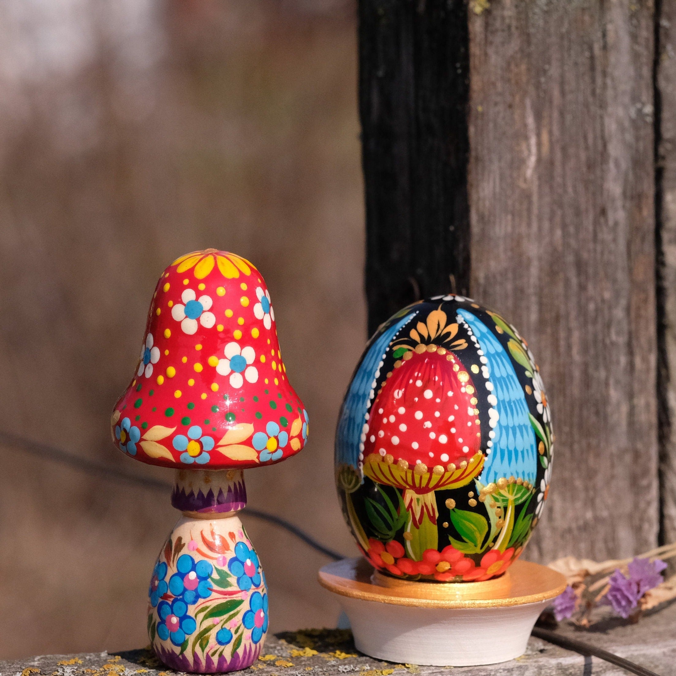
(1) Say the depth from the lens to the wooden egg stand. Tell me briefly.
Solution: Roughly 37.9 centimeters from the viewpoint.
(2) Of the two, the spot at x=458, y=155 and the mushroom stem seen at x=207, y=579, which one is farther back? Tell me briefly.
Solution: It's the spot at x=458, y=155.
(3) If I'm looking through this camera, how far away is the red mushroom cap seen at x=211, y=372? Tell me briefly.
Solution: I'd estimate 36.7 centimeters.
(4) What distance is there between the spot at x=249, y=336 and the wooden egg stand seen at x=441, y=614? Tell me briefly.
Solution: Somewhere around 9.8 centimeters.
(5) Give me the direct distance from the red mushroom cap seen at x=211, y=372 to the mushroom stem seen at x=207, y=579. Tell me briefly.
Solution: Roughly 5.9 centimeters in a straight line.
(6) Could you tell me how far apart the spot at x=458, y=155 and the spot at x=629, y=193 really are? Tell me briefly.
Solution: It comes to 6.5 centimeters.
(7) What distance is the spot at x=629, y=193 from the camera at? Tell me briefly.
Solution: About 46.1 centimeters from the camera.
